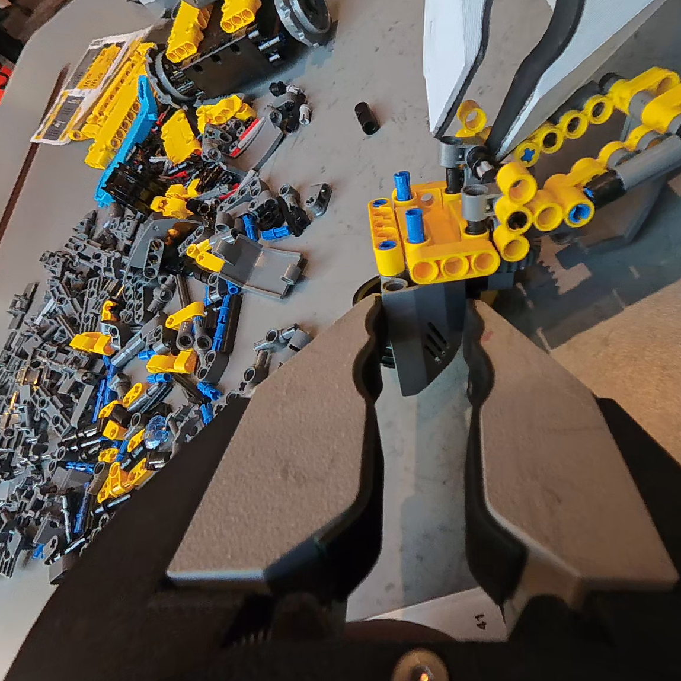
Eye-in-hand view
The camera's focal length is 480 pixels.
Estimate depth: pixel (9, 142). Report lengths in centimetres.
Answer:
60.5 cm.
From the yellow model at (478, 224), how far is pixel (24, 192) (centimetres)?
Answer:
51.8 cm.
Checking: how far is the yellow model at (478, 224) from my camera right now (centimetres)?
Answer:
12.5 cm.
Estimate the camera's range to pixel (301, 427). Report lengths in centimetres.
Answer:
8.9 cm.
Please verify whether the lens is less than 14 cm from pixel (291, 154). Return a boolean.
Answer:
False
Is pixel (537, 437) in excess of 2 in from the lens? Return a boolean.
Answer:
True
